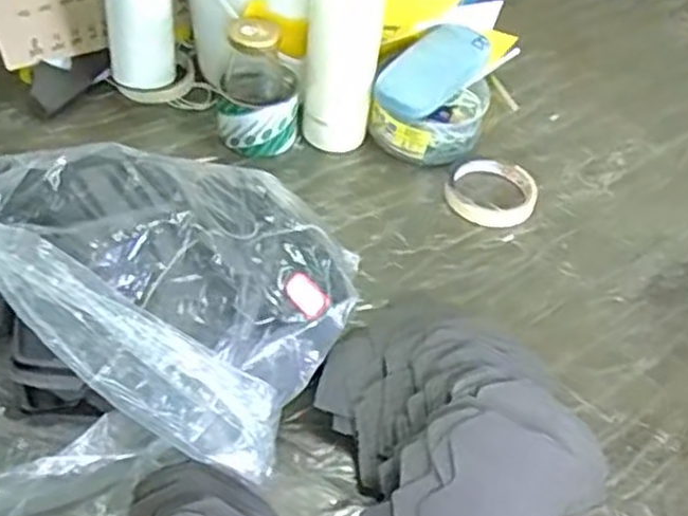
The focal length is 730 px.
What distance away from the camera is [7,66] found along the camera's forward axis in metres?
0.773

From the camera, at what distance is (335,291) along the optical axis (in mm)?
493

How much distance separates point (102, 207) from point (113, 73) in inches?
14.93

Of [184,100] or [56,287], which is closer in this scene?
[56,287]

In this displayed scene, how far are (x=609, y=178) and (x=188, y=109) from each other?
46.1 cm

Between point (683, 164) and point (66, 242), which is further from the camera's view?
point (683, 164)

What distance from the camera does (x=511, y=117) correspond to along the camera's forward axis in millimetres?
847

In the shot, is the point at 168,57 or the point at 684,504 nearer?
the point at 684,504

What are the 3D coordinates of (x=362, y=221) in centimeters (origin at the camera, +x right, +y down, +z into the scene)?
(1.9, -3.5, 72.2)

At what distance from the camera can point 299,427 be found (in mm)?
546

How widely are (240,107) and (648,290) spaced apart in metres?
0.427

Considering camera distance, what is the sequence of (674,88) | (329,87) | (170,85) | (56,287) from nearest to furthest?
1. (56,287)
2. (329,87)
3. (170,85)
4. (674,88)

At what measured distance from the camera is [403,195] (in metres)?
0.753

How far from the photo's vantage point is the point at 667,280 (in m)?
0.679

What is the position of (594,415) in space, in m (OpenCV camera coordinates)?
(0.200, 0.125, 0.573)

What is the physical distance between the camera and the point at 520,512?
1.572ft

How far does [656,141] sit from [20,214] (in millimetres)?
678

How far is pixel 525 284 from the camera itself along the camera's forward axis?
670mm

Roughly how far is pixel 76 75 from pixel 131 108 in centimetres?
7.3

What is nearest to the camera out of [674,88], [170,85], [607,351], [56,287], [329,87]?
[56,287]

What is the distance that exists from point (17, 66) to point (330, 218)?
14.47 inches

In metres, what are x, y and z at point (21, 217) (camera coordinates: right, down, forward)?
(-0.202, -0.025, 0.472)

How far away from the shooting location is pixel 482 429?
48.5 cm
